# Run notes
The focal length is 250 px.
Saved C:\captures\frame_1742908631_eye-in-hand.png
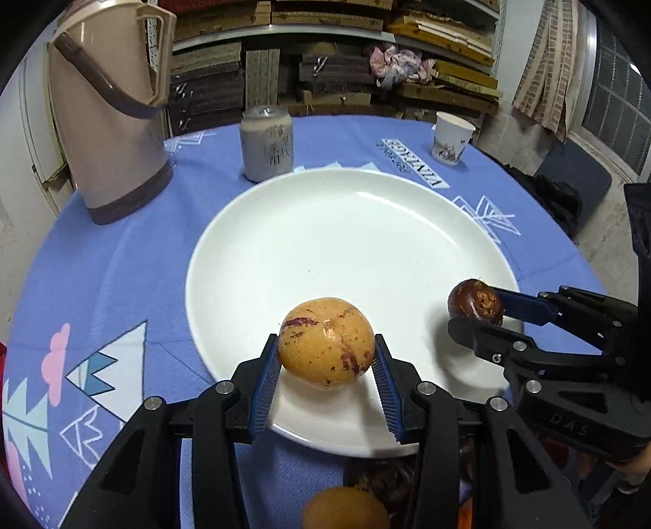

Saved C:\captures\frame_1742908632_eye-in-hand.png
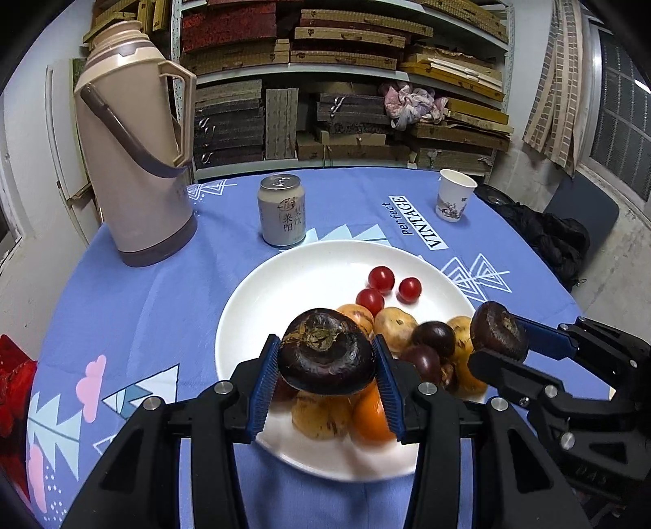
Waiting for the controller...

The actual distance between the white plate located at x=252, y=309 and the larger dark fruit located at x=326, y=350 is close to 6.1 inches.
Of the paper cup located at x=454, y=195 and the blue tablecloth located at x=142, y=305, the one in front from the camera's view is the blue tablecloth.
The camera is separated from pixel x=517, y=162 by 45.0 inches.
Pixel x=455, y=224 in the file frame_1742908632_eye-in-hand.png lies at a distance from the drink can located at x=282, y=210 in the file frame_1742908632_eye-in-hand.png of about 12.5 inches.
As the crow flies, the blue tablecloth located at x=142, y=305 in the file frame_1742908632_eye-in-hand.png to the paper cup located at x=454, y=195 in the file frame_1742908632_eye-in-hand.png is 20.3 inches.
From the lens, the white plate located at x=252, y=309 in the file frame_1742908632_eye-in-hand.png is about 9.5 inches away.
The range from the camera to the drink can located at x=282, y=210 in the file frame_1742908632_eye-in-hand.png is 12.0 inches.
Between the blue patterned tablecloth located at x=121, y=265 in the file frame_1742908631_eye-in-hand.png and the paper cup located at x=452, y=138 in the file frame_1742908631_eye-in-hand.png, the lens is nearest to the blue patterned tablecloth.
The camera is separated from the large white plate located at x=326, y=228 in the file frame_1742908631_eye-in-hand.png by 9.0 inches.
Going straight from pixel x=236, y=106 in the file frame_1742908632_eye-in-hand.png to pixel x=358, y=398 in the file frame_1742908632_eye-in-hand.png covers 50.9 inches.
